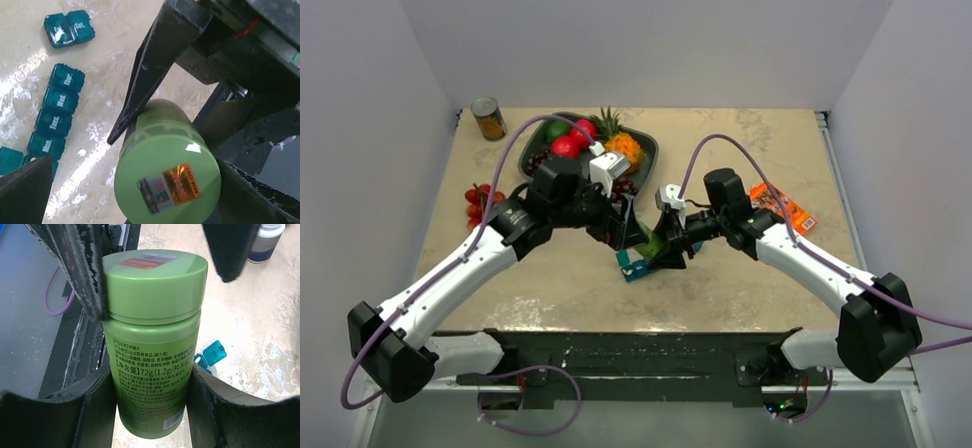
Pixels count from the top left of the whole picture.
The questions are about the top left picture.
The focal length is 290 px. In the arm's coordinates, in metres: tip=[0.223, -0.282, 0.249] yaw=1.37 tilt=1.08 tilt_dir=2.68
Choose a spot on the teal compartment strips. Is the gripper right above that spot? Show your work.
Teal compartment strips: pixel (55, 116)
Spot straight below the gripper: (131, 163)
Offset right in the picture ≈ -0.005 m
Offset up in the picture ≈ 0.057 m
Picture right, in the arm's axes = (cos(yaw), sin(yaw)) = (cos(1.37), sin(1.37)) = (0.199, 0.980)
Picture up, in the arm's axes = (-sin(yaw), cos(yaw)) = (-0.980, 0.199)
Move = offset right * picture right + offset up * picture up = -0.005 * (0.199, 0.980) + 0.057 * (-0.980, 0.199) = (-0.057, 0.006) m
Target = tip + move = (0.223, -0.282) + (-0.057, 0.006) = (0.166, -0.276) m
Distance to move = sqrt((-0.057)^2 + 0.006^2) = 0.057 m
Lined up (within 0.02 m)? 0.057 >= 0.02, so no
